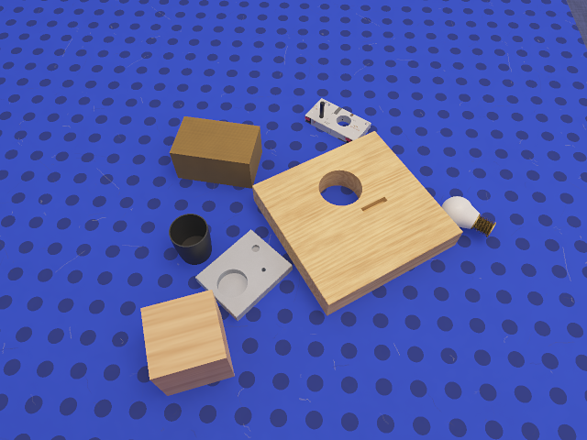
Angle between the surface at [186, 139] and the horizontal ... 0 degrees
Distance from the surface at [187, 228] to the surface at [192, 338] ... 4.9 inches
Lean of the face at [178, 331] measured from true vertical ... 90 degrees
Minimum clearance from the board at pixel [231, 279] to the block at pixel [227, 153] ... 2.1 inches
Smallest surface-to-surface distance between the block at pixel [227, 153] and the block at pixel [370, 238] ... 0.5 inches
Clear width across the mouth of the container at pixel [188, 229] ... 1.3 inches
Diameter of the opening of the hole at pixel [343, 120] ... 0.7 inches
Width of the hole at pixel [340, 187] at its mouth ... 1.7 inches
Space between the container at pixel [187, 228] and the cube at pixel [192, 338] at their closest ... 2.0 inches
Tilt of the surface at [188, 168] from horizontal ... 90 degrees
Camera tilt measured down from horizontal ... 58 degrees
